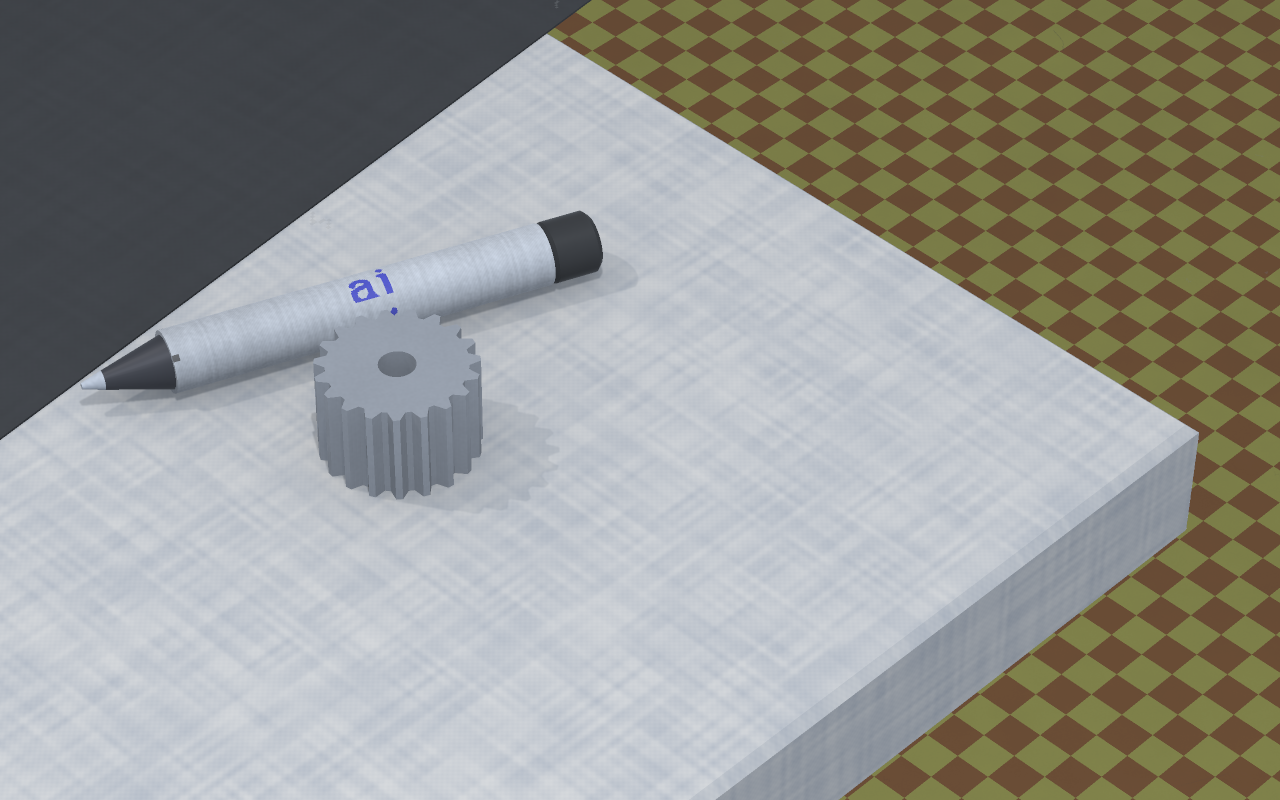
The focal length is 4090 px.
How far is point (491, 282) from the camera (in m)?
0.787
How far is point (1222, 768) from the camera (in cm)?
175.4
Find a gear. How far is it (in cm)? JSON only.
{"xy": [398, 403], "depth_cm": 74.4}
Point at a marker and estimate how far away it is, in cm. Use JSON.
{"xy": [354, 297], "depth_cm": 77.8}
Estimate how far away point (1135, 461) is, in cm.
76.3
